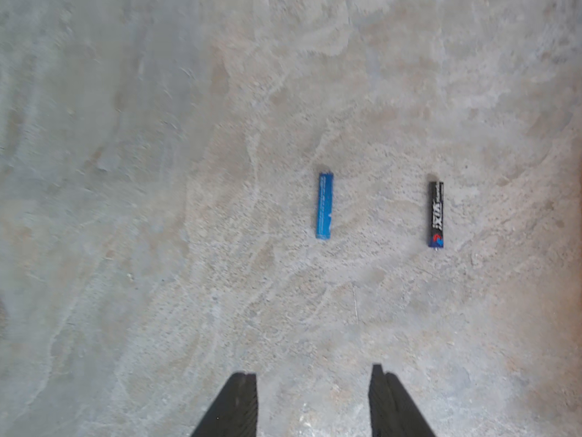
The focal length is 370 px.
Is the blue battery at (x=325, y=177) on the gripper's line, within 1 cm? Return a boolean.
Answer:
false
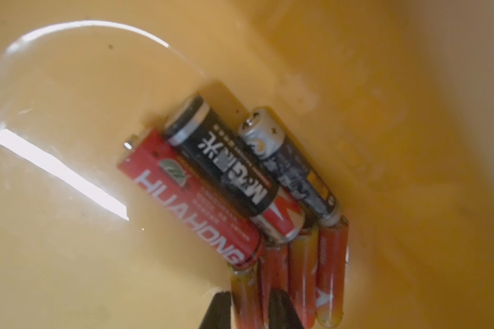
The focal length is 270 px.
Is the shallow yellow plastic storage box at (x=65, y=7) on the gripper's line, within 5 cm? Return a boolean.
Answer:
false
